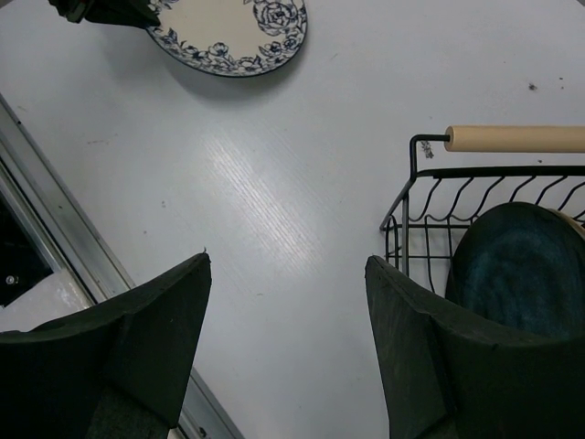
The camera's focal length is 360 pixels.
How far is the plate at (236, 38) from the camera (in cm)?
44.9
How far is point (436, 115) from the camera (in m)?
0.462
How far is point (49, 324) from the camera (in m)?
0.076
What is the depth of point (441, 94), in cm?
46.8
